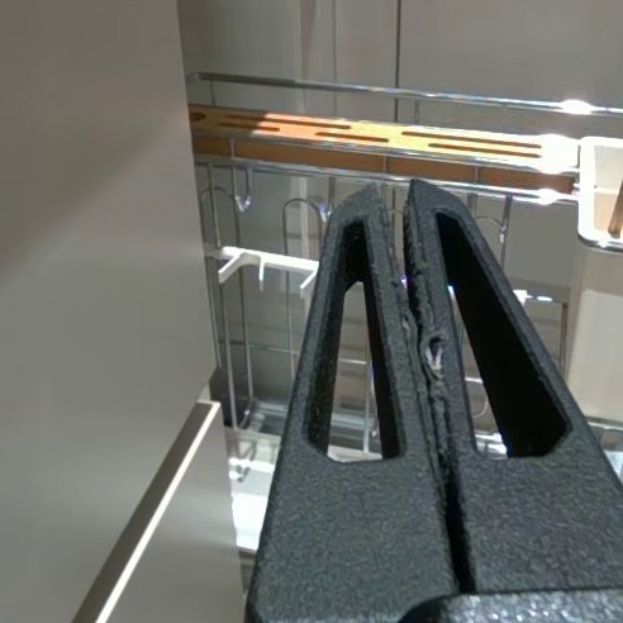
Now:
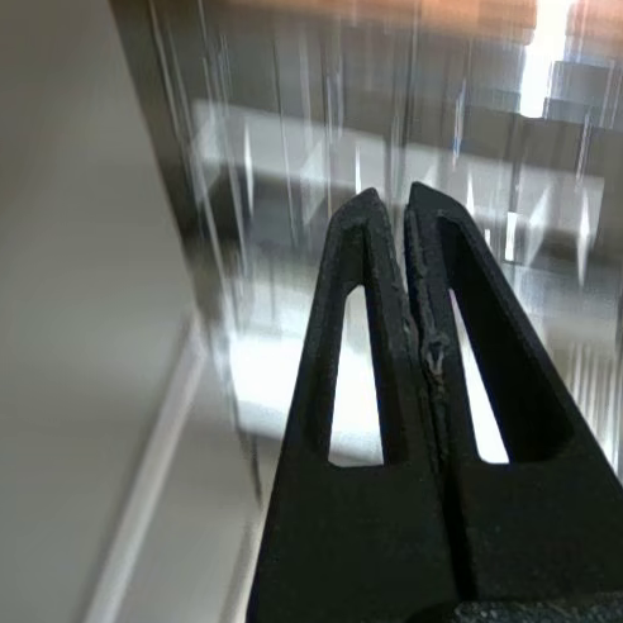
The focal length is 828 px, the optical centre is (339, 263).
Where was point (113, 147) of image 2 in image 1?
[175, 180]
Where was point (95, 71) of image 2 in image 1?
[172, 119]
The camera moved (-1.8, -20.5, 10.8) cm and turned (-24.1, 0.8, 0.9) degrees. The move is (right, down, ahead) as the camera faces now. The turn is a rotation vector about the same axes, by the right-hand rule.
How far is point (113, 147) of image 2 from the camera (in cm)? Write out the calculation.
Match in image 1: (175, 180)
Lens distortion: small
With the camera's turn undone = (175, 180) rotated by (24.1, -0.8, -0.9) degrees = (133, -209)
Shift in y = -209 - 147 = -356 px
Pixels from centre = -209 - 263 = -472 px
Depth = (focal length * move down - pixels from centre * move ahead) / shift = (828 * (-20.5) - (-472) * 10.8) / (-356) = (-16974 - (-5097.6)) / (-356) = -11876.4 / (-356) = 33.4 cm
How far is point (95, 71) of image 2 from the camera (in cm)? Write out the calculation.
Match in image 1: (172, 119)
Lens distortion: small
With the camera's turn undone = (172, 119) rotated by (24.1, -0.8, -0.9) degrees = (121, -292)
Shift in y = -292 - 71 = -363 px
Pixels from centre = -292 - 263 = -555 px
Depth = (focal length * move down - pixels from centre * move ahead) / shift = (828 * (-20.5) - (-555) * 10.8) / (-363) = (-16974 - (-5994)) / (-363) = -10980 / (-363) = 30.2 cm
